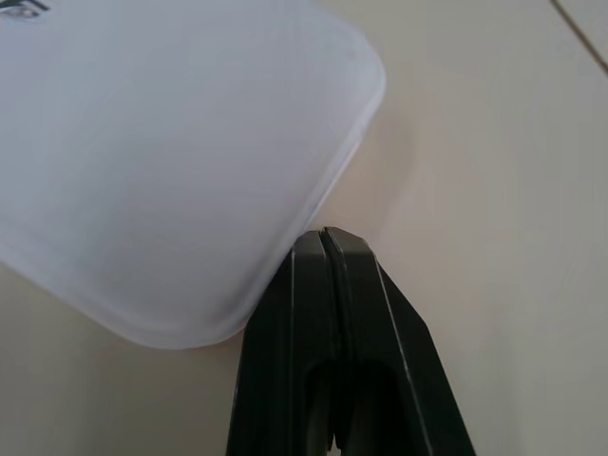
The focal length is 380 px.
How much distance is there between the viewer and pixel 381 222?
101 mm

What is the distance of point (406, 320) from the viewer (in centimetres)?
6.1

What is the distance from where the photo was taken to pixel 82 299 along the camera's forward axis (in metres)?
0.08

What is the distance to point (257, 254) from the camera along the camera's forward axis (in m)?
0.08

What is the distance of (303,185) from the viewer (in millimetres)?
90

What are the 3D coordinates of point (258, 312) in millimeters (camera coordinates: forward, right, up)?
(65, -7, -15)

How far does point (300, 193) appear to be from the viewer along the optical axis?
89 millimetres

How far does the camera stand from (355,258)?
71 millimetres

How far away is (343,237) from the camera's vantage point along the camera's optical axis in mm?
81

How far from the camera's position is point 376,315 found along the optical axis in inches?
2.38
